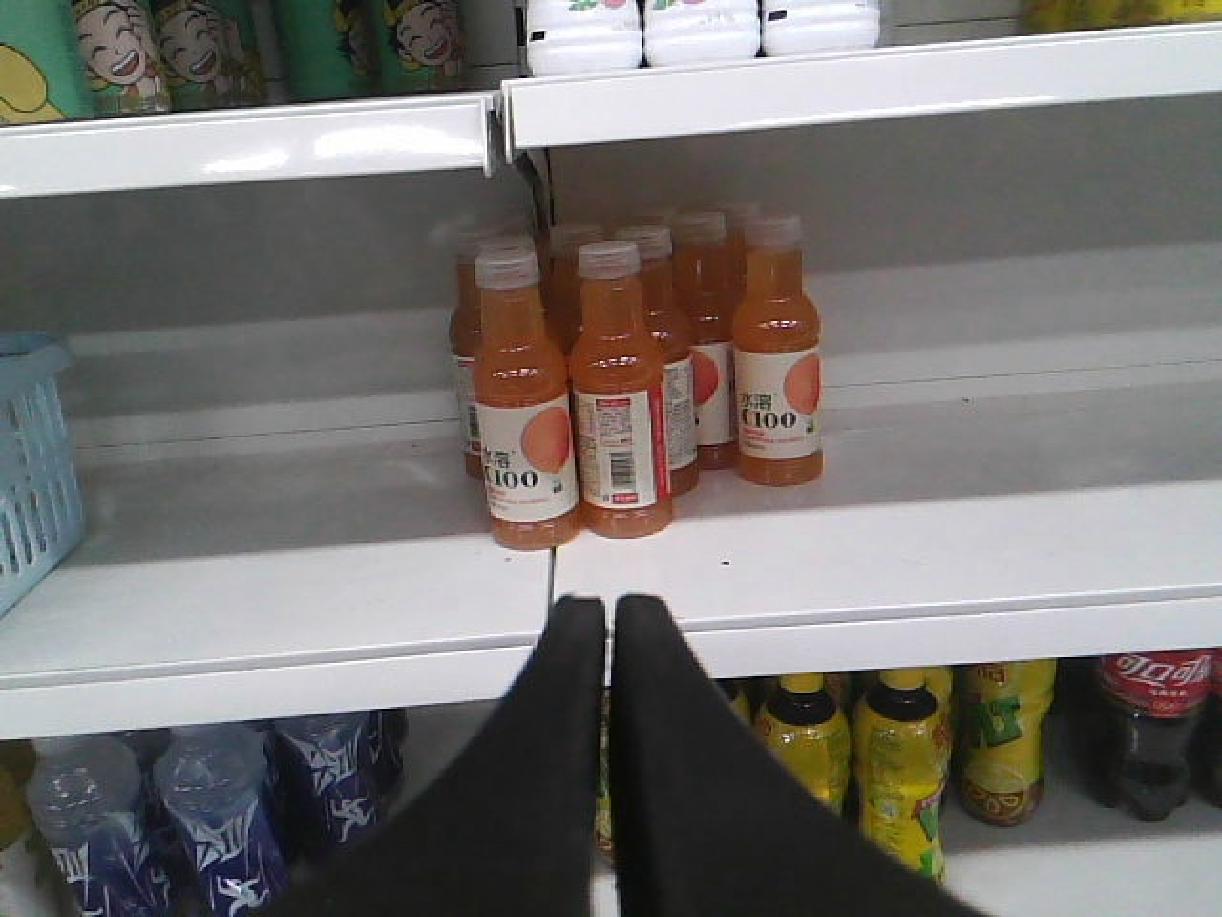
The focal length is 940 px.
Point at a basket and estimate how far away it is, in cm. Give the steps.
Pixel: (41, 495)
Edges: (42, 335), (42, 577)
Apparent size = 577 - 335 = 242 px
Physical size ≈ 16.5 cm
Depth = focal length · physical size / apparent size = 940 · 16.5 / 242 = 64.1 cm
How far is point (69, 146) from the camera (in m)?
0.430
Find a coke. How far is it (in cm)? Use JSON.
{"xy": [1152, 692], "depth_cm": 71.2}
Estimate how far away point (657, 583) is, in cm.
58.7
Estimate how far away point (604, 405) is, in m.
0.613
